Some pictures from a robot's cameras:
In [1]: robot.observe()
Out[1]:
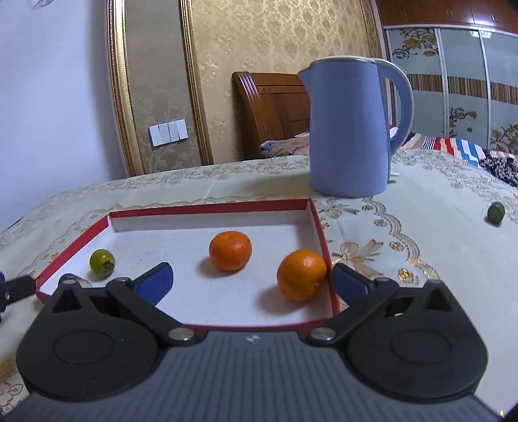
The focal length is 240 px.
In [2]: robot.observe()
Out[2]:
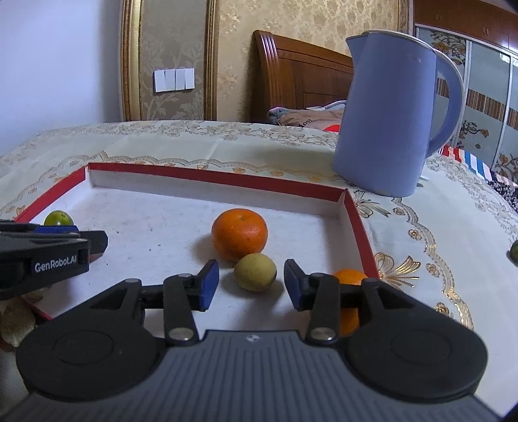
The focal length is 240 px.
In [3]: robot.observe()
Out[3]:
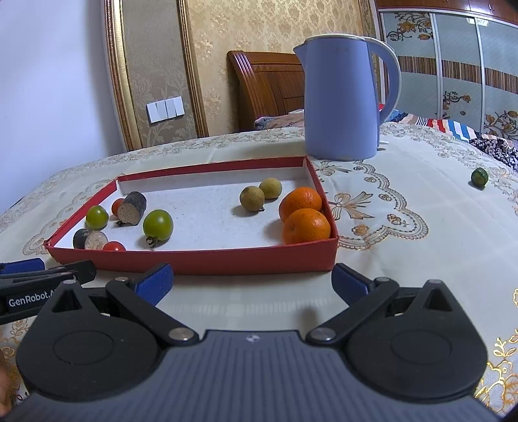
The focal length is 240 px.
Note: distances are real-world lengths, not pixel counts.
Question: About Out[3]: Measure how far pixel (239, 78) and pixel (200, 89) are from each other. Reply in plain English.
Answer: Taking depth into account, pixel (239, 78) and pixel (200, 89) are 232 millimeters apart.

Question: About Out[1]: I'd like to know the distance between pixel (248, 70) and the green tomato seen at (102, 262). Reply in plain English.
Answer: As the crow flies, pixel (248, 70) to the green tomato seen at (102, 262) is 1303 millimeters.

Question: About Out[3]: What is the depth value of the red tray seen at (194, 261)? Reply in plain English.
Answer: Looking through the camera, the red tray seen at (194, 261) is about 188 millimeters away.

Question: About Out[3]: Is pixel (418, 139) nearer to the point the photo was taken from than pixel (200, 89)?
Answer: yes

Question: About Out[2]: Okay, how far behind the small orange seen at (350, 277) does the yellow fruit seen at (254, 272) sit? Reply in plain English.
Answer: Relative to the small orange seen at (350, 277), the yellow fruit seen at (254, 272) is further back by 29 millimeters.

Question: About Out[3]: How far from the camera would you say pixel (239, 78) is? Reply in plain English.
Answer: From where the picture was taken, pixel (239, 78) is about 1152 millimeters away.

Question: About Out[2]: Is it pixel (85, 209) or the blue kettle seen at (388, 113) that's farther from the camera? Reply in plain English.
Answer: Of pixel (85, 209) and the blue kettle seen at (388, 113), the more distant from the viewpoint is the blue kettle seen at (388, 113).

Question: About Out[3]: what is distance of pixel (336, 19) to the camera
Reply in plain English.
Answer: Along the camera's viewing axis, pixel (336, 19) is 1636 millimeters out.

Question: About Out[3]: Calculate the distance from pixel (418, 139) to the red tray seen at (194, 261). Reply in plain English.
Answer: The straight-line distance between pixel (418, 139) and the red tray seen at (194, 261) is 590 millimeters.

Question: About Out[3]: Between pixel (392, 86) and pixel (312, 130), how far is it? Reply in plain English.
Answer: Measured in 3D, the distance from pixel (312, 130) to pixel (392, 86) is 195 millimeters.

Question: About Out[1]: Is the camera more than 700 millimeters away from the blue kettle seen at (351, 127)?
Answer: no

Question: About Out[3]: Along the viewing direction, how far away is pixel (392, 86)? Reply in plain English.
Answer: Pixel (392, 86) appears at a camera distance of 372 millimeters.

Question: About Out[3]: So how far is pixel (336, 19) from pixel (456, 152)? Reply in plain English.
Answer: The direct distance between pixel (336, 19) and pixel (456, 152) works out to 2038 millimeters.

